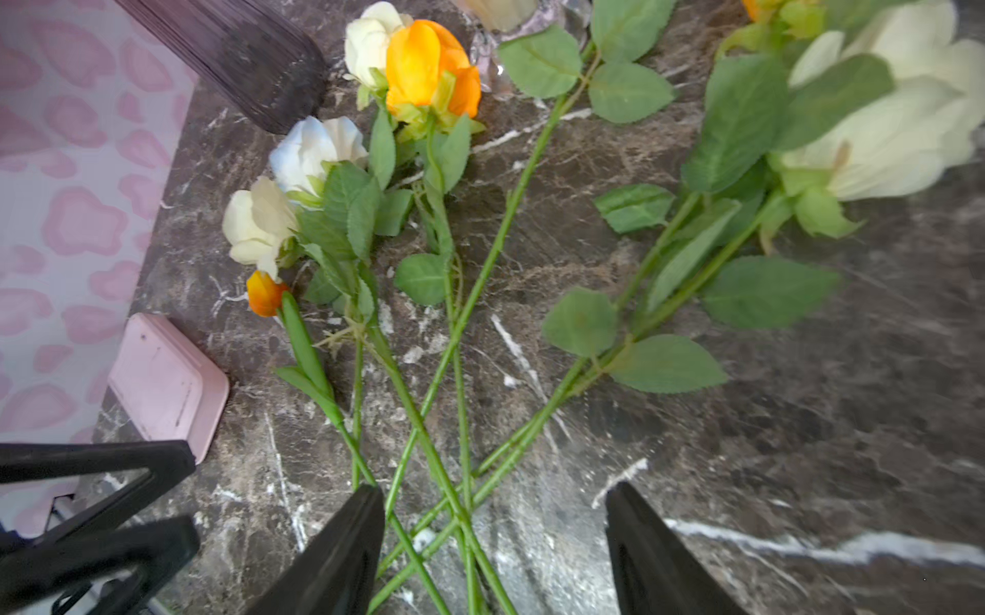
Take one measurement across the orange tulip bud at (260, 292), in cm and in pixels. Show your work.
Physical size ≈ 3.6 cm
Endpoints: (246, 284), (281, 305)
Size in the image = √((281 − 246)² + (305 − 284)²) = 41 px
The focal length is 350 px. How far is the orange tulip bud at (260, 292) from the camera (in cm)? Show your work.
Depth = focal length × physical size / size in the image = 350 × 3.6 / 41 = 30.7 cm
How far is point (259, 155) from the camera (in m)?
0.414
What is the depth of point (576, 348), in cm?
18.8
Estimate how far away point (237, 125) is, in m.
0.453
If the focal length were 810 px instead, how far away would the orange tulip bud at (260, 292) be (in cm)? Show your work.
Depth = focal length × physical size / size in the image = 810 × 3.6 / 41 = 71.1 cm
